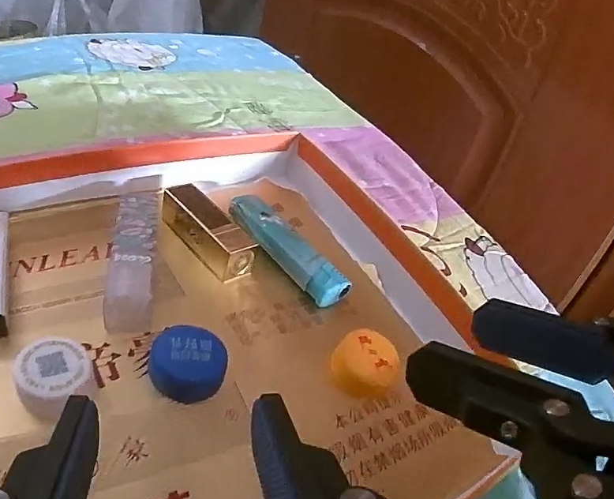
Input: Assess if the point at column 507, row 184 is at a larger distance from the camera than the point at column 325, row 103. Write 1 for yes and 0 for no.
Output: 1
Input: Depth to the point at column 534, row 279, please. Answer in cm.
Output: 59.2
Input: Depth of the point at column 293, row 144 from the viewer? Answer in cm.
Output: 30.6
